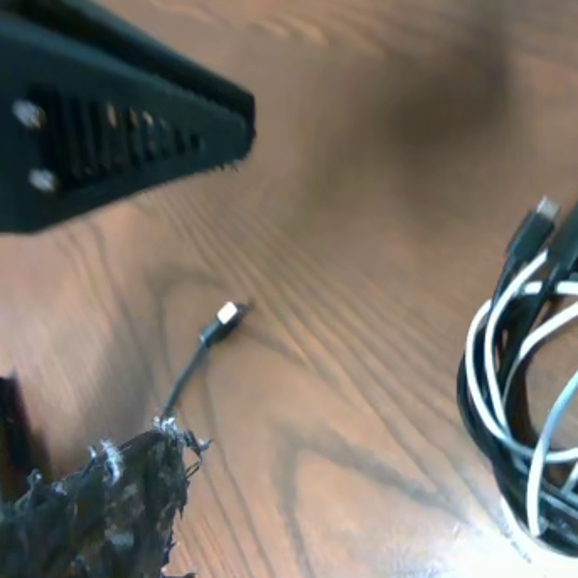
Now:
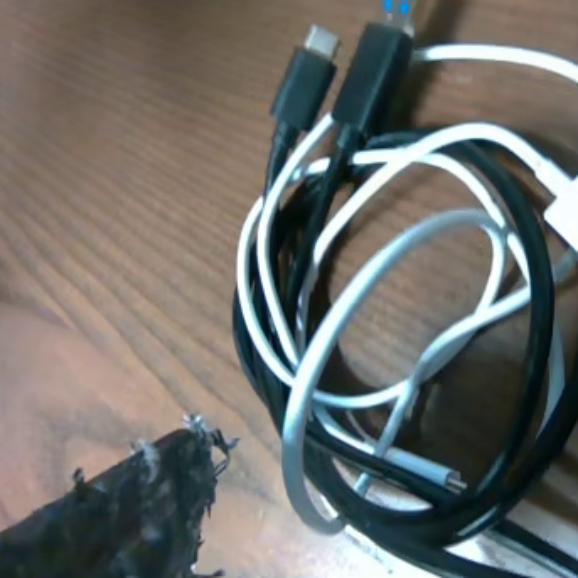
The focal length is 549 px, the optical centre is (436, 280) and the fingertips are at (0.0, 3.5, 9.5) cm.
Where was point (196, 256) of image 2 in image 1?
[420, 334]
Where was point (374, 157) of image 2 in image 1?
[576, 289]
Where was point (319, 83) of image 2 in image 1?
[542, 233]
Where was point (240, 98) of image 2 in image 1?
[467, 226]
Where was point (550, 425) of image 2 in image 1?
out of view
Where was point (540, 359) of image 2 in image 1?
out of view
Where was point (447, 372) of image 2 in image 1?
out of view
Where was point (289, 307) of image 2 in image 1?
[501, 384]
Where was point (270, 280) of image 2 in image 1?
[491, 363]
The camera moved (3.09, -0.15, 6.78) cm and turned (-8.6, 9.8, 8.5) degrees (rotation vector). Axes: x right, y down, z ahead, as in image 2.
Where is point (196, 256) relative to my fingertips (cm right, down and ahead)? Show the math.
Same point in image 1: (420, 334)
Lens distortion: small
Without the rotation = (420, 334) rotated by (8.6, -9.8, -8.5) degrees = (327, 261)
Disparity in x = 327 - 196 = 131 px
Pixels from centre = 327 - 436 = -109 px
Depth = (focal length * move right - pixels from centre * move ahead) / disparity = (549 * 3.09 - (-109) * 6.78) / 131 = (1696.41 - (-739.02)) / 131 = 2435.43 / 131 = 18.6 cm
Right of the camera = (x - centre x) * depth / focal length = (196 - 436) * 18.6 / 549 = -8.1 cm
Down from the camera = (y - centre y) * depth / focal length = (256 - 280) * 18.6 / 549 = -0.8 cm
Offset = (right, down, depth) - fingertips = (-8.1, -0.8, 18.6) - (0.0, 3.5, 9.5) = (-8.1, -4.3, 9.1) cm
Between the fingers? no
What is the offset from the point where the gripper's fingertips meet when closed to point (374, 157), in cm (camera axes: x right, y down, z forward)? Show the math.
Same point in image 1: (576, 289)
Lens distortion: small
Without the rotation = (576, 289) rotated by (8.6, -9.8, -8.5) degrees = (474, 194)
Disparity in x = 474 - 374 = 100 px
Pixels from centre = 474 - 436 = 38 px
Depth = (focal length * move right - pixels from centre * move ahead) / disparity = (549 * 3.09 - 38 * 6.78) / 100 = (1696.41 - 257.64) / 100 = 1438.77 / 100 = 14.4 cm
Right of the camera = (x - centre x) * depth / focal length = (374 - 436) * 14.4 / 549 = -1.6 cm
Down from the camera = (y - centre y) * depth / focal length = (157 - 280) * 14.4 / 549 = -3.2 cm
Offset = (right, down, depth) - fingertips = (-1.6, -3.2, 14.4) - (0.0, 3.5, 9.5) = (-1.6, -6.7, 4.9) cm
Between the fingers? no
